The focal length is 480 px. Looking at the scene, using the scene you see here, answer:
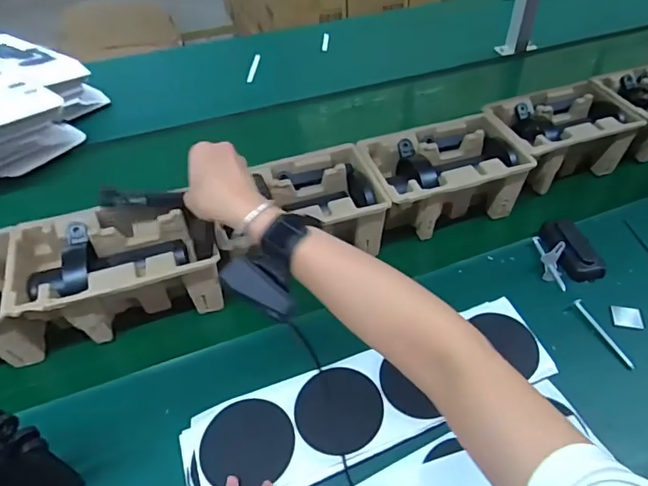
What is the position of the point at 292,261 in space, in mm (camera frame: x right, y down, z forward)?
(-26, 16, 410)

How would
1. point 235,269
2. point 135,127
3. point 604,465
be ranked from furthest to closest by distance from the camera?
point 135,127 → point 235,269 → point 604,465

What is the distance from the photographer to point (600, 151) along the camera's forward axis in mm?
778

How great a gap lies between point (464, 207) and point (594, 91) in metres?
0.329

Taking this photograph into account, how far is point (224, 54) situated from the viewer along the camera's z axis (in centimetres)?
114.1

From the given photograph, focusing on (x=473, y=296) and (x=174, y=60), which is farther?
(x=174, y=60)

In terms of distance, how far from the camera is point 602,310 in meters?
0.590

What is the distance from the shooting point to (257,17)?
2112 mm

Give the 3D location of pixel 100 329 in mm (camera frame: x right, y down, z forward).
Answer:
(-267, 104, 598)

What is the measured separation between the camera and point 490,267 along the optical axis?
660 mm

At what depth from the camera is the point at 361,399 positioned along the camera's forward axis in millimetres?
524

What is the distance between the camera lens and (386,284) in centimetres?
37.5

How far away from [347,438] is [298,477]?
62 mm

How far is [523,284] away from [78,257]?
1.833ft

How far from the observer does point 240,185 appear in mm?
453

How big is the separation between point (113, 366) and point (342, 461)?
335 mm

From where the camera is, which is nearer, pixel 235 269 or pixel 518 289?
pixel 235 269

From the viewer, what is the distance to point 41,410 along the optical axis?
526mm

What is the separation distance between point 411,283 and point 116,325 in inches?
17.21

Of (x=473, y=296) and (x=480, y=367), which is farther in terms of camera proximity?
(x=473, y=296)

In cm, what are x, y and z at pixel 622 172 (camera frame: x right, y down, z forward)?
(53.2, -12.6, 80.6)

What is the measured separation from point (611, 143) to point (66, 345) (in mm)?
867

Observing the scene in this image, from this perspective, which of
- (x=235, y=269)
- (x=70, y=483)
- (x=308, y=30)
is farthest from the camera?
(x=308, y=30)
